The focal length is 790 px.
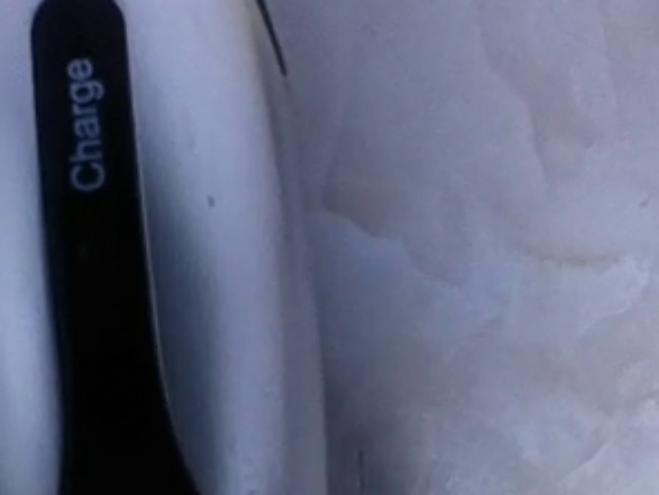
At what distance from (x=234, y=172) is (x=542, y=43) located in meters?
0.059

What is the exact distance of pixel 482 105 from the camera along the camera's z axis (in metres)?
0.101

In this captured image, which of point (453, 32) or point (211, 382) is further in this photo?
point (453, 32)

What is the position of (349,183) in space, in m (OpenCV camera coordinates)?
(0.003, -0.008, 0.098)

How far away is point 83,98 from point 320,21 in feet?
0.147

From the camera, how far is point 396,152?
9.9 centimetres

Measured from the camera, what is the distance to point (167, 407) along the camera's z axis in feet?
0.188

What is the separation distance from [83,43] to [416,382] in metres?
0.065

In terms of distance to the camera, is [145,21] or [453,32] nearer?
[145,21]

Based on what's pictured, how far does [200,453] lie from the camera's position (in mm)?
58

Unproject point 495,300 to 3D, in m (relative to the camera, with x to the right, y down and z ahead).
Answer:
(0.023, 0.007, 0.105)

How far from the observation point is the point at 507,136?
10.2cm

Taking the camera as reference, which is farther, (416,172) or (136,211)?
(416,172)

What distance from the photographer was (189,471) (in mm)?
58

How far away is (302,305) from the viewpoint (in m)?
0.066

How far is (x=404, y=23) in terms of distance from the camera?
0.097 metres

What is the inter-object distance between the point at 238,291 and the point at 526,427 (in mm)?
64

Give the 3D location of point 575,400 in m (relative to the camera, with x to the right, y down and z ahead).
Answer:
(0.036, 0.022, 0.110)

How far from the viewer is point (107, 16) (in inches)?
2.26

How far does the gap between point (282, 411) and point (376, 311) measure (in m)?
0.040

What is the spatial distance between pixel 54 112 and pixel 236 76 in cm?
1.5
